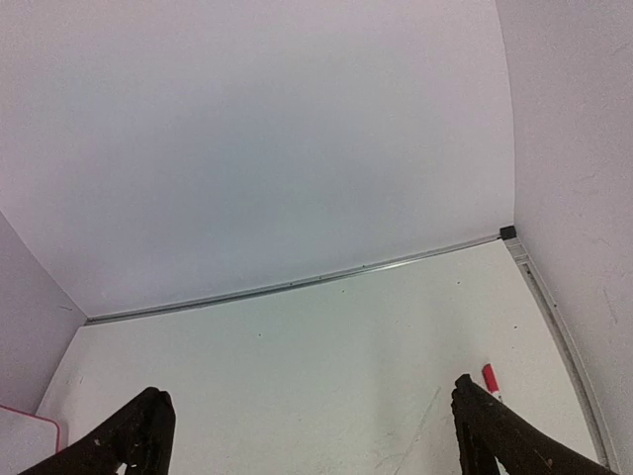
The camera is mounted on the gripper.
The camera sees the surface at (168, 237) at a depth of 659 mm.
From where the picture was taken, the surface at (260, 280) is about 712 mm away.
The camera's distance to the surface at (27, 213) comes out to 652 mm.
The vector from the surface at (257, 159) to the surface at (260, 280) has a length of 278 mm.
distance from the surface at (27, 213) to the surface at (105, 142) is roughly 374 mm
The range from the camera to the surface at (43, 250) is 730 mm.
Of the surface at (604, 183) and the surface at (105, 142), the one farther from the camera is the surface at (105, 142).
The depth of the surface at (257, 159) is 539 mm.
